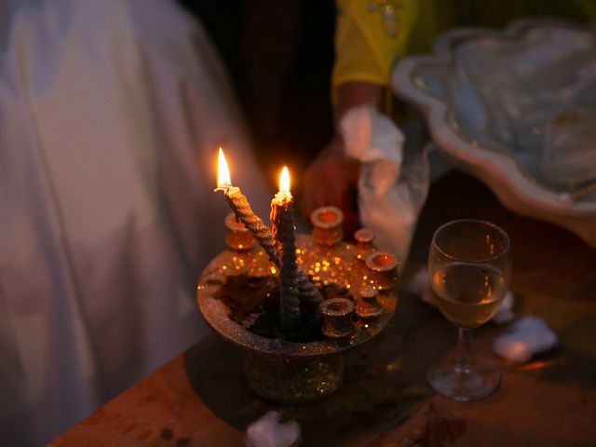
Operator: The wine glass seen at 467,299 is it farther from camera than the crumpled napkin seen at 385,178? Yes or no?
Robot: no
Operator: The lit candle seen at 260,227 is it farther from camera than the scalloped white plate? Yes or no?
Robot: no
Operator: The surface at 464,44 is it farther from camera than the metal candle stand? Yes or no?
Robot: yes
